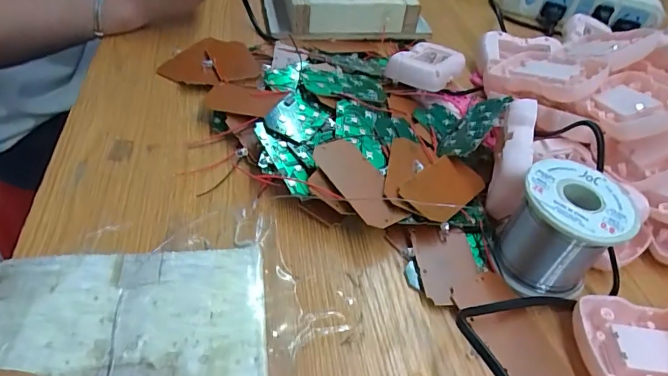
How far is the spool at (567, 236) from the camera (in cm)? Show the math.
Edge pixels: (585, 165), (526, 295)
True size ≈ 8.7 cm
Size in pixels = sqrt((585 - 526)^2 + (295 - 165)^2) = 143 px
Focal length ≈ 450 px
Distance = focal length * true size / size in pixels = 450 * 8.7 / 143 = 27.4 cm
